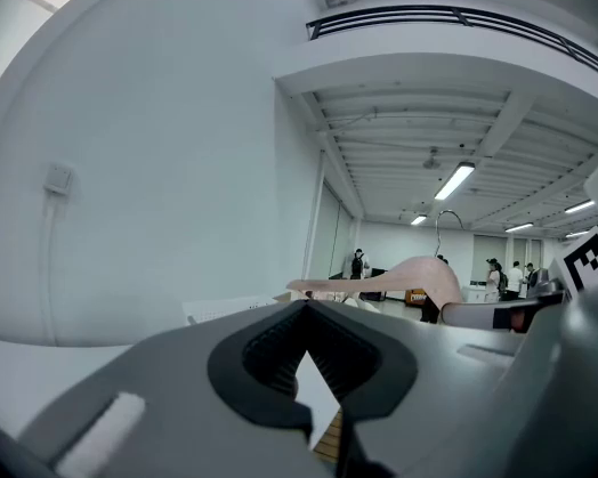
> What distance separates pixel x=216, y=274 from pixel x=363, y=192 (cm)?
approximately 376.4 centimeters
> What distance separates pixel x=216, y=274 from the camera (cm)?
approximately 90.1 centimeters
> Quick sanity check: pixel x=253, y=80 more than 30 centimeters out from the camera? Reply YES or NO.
YES
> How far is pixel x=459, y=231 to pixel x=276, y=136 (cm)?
approximately 621.6 centimeters
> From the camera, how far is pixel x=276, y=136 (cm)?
approximately 116.1 centimeters
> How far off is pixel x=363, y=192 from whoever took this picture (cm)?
approximately 382.0 centimeters
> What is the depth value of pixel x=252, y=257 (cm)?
approximately 116.2 centimeters
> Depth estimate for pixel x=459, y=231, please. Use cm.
approximately 429.4 centimeters
